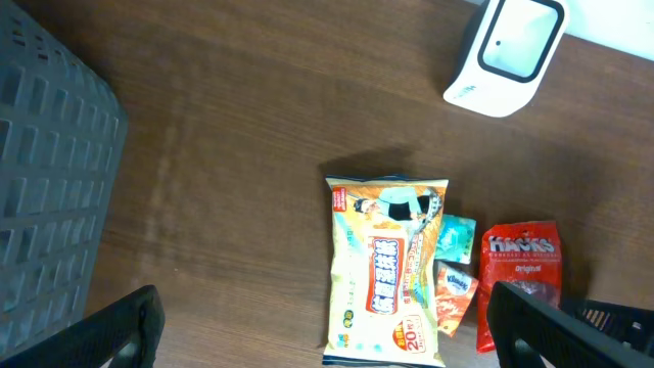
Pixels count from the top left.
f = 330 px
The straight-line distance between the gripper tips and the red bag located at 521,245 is 39 cm.
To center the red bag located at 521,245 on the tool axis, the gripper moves 23 cm to the right and 17 cm down.
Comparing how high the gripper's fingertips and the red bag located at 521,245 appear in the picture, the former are lower.
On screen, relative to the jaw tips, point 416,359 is lower.
